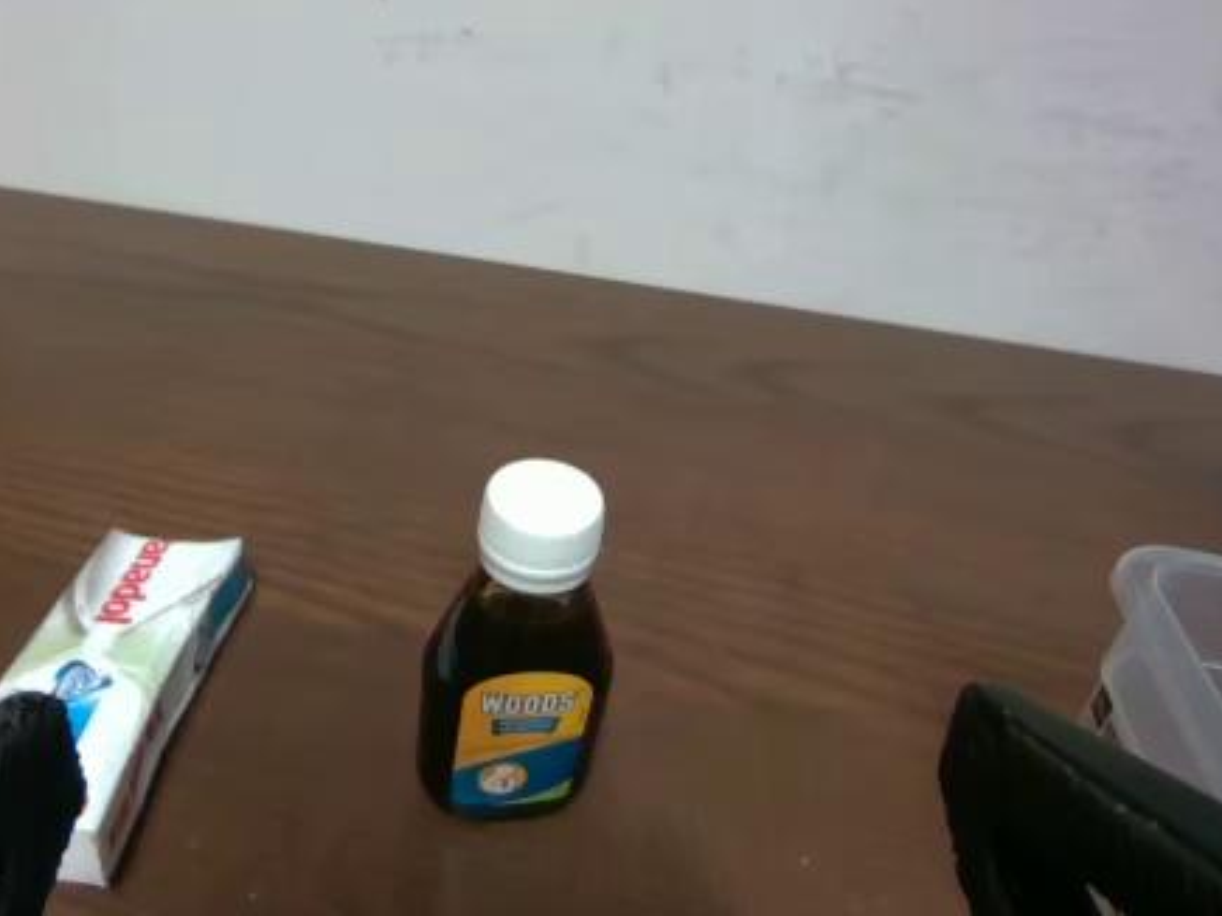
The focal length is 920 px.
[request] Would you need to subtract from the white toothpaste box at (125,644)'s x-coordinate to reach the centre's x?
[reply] No.
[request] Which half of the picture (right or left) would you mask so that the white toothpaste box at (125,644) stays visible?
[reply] Right.
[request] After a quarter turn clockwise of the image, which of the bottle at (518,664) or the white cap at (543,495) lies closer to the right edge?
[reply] The white cap.
